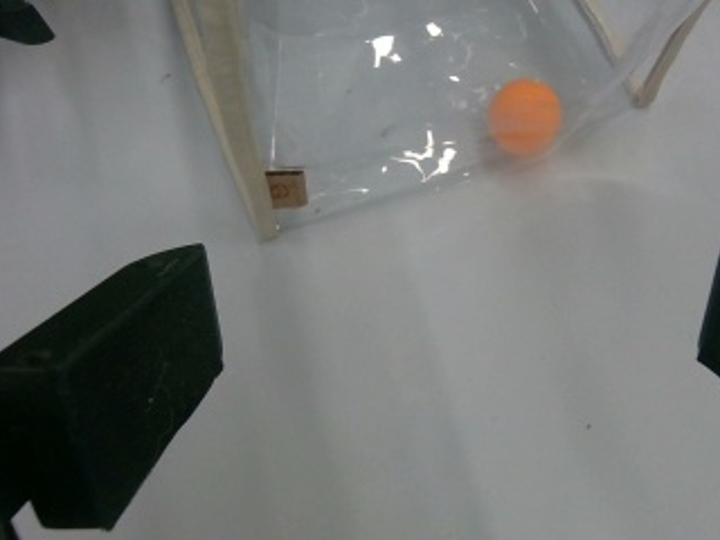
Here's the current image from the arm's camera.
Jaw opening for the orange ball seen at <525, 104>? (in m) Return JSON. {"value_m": 0.040}
